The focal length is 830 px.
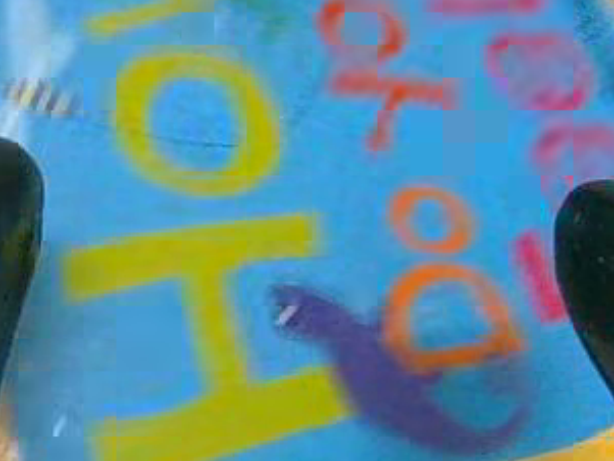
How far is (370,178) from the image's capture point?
0.500ft

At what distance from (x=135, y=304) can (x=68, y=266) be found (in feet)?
0.038

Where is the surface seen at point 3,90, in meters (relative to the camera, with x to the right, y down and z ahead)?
(-0.049, -0.022, 0.128)

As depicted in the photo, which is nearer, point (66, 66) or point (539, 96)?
point (66, 66)

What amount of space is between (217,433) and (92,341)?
0.073 ft

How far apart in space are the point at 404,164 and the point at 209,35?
0.145 ft

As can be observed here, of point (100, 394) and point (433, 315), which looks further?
point (433, 315)

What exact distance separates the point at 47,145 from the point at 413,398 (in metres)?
0.071

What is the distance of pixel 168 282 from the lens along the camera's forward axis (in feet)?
0.418

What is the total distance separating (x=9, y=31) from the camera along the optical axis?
0.132 meters

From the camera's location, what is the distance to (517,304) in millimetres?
153

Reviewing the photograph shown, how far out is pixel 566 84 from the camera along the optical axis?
19.3cm

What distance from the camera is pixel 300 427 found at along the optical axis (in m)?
0.127

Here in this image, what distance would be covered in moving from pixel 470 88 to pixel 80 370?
103 mm

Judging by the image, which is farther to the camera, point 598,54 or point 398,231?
point 598,54

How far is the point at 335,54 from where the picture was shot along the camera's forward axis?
0.163 m

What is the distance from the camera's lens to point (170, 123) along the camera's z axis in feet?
0.457

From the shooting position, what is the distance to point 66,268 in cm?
12.1

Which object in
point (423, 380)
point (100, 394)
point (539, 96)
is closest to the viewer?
point (100, 394)

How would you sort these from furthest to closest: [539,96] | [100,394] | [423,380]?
[539,96]
[423,380]
[100,394]

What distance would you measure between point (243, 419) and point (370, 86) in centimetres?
7.2

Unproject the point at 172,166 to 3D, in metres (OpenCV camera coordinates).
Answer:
(-0.023, -0.011, 0.136)

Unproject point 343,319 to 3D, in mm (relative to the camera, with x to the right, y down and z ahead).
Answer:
(6, 14, 138)
